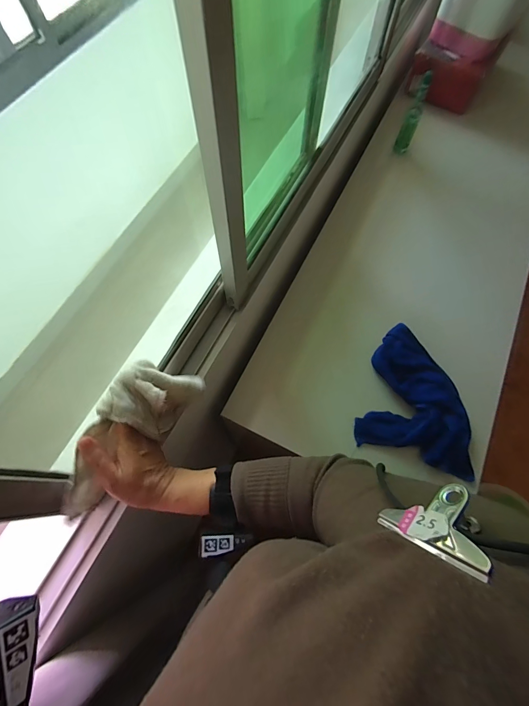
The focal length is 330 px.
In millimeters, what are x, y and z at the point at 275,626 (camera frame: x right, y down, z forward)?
(7, 167, 202)

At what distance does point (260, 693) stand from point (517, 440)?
174.6 cm

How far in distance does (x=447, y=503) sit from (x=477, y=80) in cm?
129.8

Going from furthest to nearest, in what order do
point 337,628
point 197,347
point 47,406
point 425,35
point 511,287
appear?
point 47,406, point 425,35, point 511,287, point 197,347, point 337,628

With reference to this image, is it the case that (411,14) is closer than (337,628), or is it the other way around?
(337,628)

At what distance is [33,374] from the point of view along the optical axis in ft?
4.832

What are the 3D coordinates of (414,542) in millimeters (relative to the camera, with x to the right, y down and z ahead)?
(87, 109, 191)

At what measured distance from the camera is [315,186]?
72.3 cm

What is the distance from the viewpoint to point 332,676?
0.165 meters

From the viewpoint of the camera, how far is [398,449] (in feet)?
2.086

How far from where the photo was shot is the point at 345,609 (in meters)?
0.181

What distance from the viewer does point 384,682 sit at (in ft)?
0.476

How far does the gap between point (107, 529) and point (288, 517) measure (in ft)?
0.943

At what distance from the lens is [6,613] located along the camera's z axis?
0.249 m

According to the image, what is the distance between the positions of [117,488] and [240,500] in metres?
0.140

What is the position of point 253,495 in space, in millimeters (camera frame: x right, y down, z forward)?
(-13, 167, 387)

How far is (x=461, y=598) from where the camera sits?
0.156 metres

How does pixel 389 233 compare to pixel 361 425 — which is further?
pixel 389 233

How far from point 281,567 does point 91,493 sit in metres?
0.251

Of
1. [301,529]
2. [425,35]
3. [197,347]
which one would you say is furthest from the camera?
[425,35]

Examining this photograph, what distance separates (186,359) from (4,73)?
46.66 inches

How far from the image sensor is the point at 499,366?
683 mm

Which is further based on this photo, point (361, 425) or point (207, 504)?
point (361, 425)
